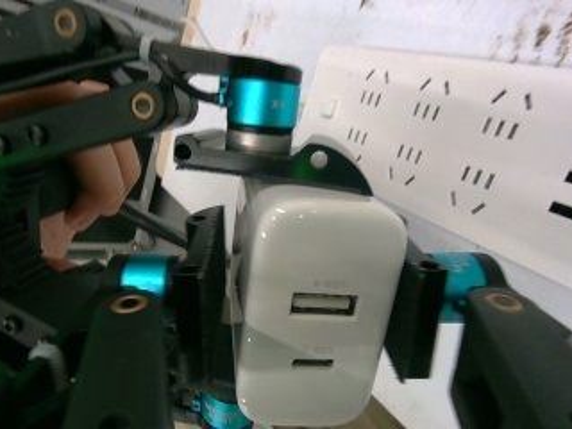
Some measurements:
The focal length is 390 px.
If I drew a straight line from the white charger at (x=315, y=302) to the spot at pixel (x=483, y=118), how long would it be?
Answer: 18.2 cm
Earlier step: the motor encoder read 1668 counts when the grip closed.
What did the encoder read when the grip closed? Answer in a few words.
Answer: 1668 counts
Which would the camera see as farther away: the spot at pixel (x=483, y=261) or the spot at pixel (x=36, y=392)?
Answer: The spot at pixel (x=483, y=261)
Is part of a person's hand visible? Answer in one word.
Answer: Yes
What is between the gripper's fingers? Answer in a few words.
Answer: A white USB charger.
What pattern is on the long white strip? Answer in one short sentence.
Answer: It has groups of short dark socket slots.
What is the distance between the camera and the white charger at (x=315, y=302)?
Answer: 6.0 cm
